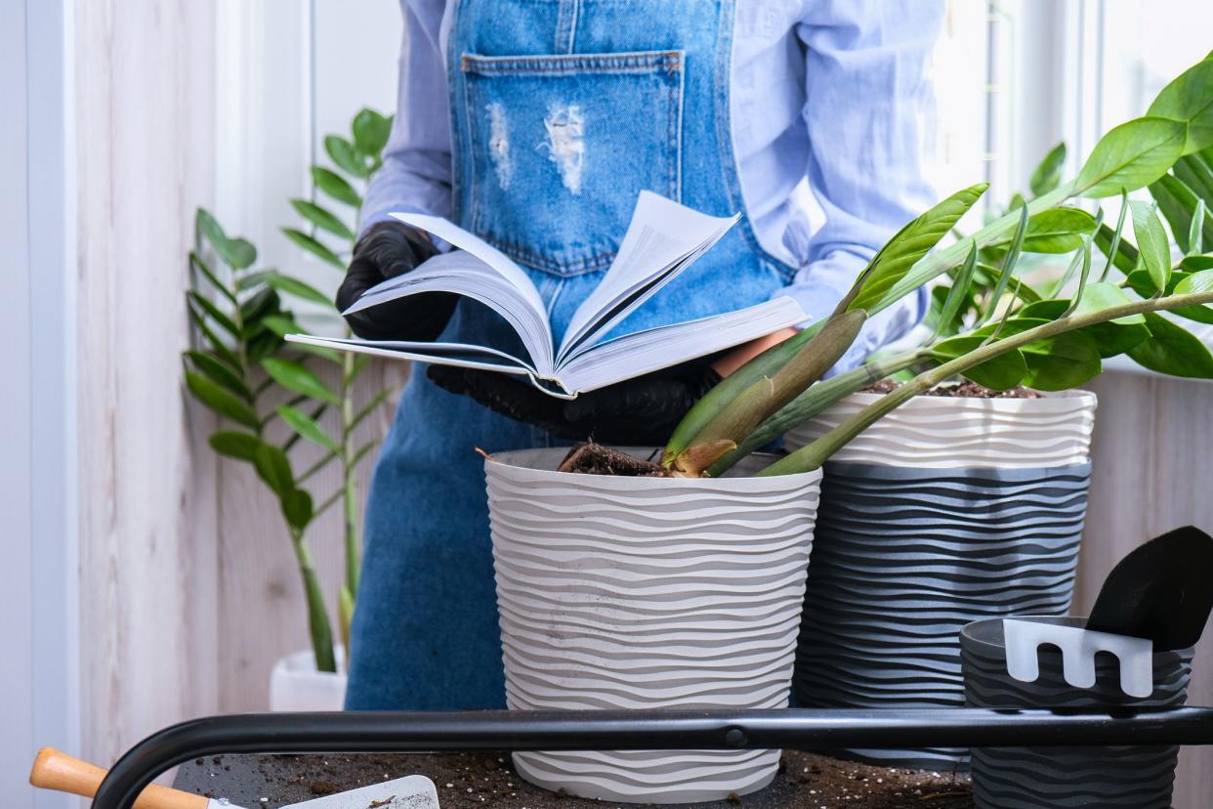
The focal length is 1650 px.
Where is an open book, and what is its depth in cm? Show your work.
Pixel: (601, 312)
Edges: (287, 337), (793, 301)
Size in the image = sqrt((793 - 287)^2 + (337 - 301)^2) = 507 px
Real size ≈ 29.3 cm
Distance from the camera = focal length * real size / size in the image = 1650 * 29.3 / 507 = 95.4 cm
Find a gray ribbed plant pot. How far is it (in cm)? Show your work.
Pixel: (928, 580)
Edges: (797, 702), (1088, 463)
Size in the image = sqrt((1088 - 797)^2 + (702 - 463)^2) = 377 px
Real size ≈ 22.6 cm
Distance from the camera = focal length * real size / size in the image = 1650 * 22.6 / 377 = 98.9 cm
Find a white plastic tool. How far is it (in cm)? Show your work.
Pixel: (1078, 654)
Edges: (1007, 642), (1152, 667)
Size in the image = sqrt((1152 - 1007)^2 + (667 - 642)^2) = 147 px
Real size ≈ 7.5 cm
Distance from the camera = focal length * real size / size in the image = 1650 * 7.5 / 147 = 84.2 cm
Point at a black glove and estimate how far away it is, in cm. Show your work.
Pixel: (595, 407)
Edges: (427, 373), (711, 388)
Size in the image = sqrt((711 - 427)^2 + (388 - 373)^2) = 284 px
Real size ≈ 18.4 cm
Distance from the camera = focal length * real size / size in the image = 1650 * 18.4 / 284 = 106.9 cm
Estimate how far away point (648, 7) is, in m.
1.143
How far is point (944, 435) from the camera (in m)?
0.988
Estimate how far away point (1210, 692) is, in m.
1.148
